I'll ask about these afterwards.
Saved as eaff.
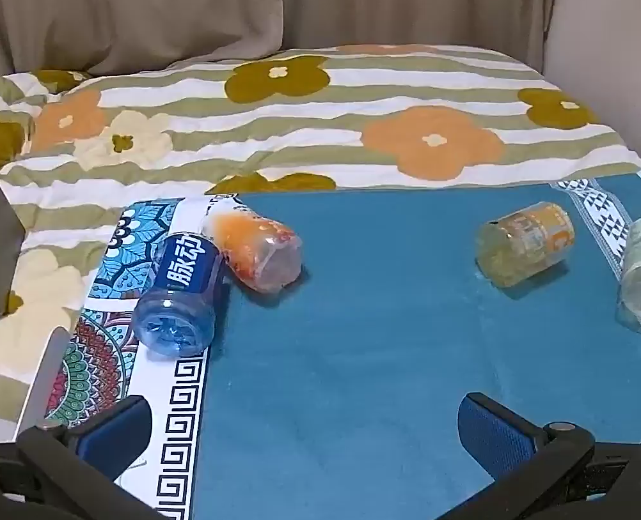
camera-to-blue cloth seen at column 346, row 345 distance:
37 cm
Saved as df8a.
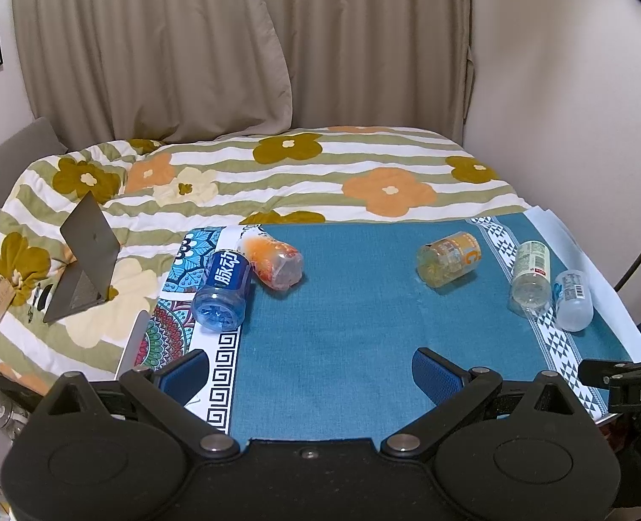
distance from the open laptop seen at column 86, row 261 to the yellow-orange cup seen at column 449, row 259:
73 cm
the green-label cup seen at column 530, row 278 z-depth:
35 cm
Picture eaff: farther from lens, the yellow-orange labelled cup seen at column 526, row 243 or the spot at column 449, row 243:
the spot at column 449, row 243
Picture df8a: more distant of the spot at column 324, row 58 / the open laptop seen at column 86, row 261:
the spot at column 324, row 58
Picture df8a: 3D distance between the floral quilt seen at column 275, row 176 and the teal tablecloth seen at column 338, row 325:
75 cm
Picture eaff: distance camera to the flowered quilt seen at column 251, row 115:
103 cm
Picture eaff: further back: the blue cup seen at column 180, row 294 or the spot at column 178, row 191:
the spot at column 178, row 191
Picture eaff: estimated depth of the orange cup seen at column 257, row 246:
38 cm
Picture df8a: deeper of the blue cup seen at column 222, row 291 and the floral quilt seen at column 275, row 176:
the floral quilt
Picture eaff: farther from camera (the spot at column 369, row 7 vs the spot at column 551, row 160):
the spot at column 369, row 7
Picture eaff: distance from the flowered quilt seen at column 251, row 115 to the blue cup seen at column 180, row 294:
78 cm
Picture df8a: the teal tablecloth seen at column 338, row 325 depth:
38 cm
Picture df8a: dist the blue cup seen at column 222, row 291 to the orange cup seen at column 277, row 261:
8 cm
